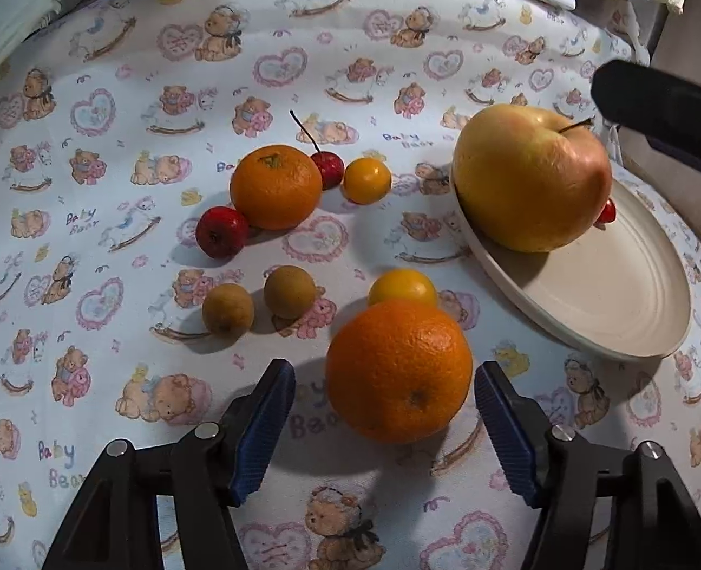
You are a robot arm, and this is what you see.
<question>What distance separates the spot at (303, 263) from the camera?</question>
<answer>6.7 inches, roughly.</answer>
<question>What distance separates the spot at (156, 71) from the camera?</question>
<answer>5.8 inches, roughly.</answer>
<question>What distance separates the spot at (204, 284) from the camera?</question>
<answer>6.3 inches, roughly.</answer>
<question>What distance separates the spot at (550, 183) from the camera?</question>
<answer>4.8 inches, roughly.</answer>
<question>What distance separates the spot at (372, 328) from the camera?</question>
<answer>3.9 inches, roughly.</answer>
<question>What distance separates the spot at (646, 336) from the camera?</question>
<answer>5.6 inches, roughly.</answer>
